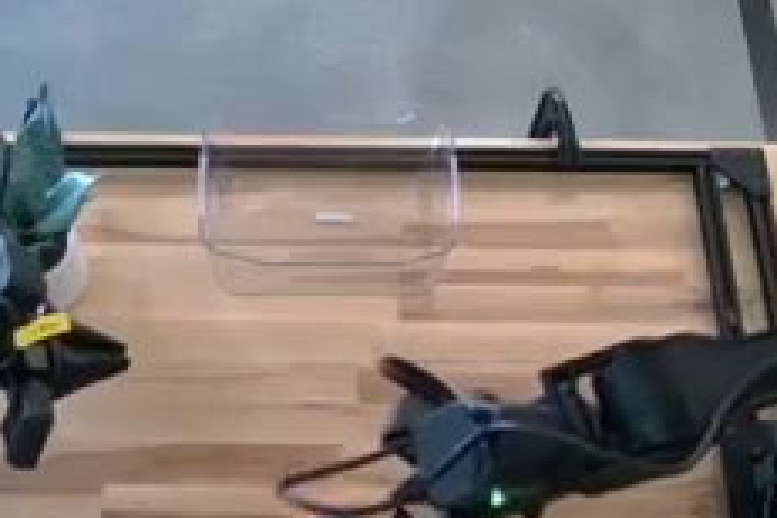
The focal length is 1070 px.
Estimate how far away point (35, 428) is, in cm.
69.6
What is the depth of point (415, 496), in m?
0.834
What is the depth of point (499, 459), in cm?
61.4
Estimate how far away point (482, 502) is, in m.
0.721
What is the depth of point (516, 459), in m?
0.623
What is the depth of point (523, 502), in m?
0.706
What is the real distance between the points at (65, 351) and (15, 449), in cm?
8.6
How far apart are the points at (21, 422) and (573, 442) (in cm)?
34.7
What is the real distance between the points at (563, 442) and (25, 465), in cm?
35.2
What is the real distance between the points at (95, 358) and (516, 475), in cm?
31.9
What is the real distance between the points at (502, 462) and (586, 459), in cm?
5.7
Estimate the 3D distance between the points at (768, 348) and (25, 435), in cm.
46.5
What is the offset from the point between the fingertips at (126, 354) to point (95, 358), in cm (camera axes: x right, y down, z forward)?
-1.7, 0.2, -3.1
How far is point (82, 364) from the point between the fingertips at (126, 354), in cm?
4.5
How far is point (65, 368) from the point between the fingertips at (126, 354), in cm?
5.4
